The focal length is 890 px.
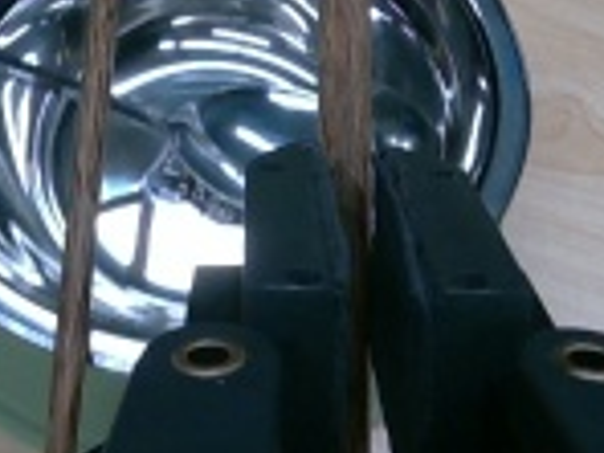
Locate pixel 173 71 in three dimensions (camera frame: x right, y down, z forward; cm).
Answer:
(-3.4, -4.0, 22.9)

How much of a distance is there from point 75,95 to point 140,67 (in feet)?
0.084

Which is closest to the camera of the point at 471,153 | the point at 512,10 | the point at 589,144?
the point at 471,153

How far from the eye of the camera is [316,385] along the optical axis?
0.259 feet

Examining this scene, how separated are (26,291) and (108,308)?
1.6 cm

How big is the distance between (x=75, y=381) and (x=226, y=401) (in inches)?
3.43

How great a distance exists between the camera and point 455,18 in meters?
0.205

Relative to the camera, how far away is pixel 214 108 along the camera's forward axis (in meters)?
0.226

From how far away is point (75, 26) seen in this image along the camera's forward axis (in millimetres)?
219

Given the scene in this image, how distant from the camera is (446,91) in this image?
20.5 cm

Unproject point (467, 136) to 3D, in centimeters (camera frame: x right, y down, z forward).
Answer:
(3.6, -2.0, 19.4)

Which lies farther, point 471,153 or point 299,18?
point 299,18

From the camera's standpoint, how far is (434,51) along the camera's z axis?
21.0cm

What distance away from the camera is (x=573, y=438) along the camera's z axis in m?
0.063

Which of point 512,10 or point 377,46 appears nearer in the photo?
point 377,46

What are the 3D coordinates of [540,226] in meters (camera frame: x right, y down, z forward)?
(0.062, 0.000, 0.235)

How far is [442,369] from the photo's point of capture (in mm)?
77

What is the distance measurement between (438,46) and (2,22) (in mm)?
104

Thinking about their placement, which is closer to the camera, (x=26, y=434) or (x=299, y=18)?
(x=26, y=434)

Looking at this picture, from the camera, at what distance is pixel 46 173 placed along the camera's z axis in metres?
0.204

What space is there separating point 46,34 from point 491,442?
0.170 meters

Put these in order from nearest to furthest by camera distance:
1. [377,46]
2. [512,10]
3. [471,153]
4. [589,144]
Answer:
[471,153]
[377,46]
[589,144]
[512,10]
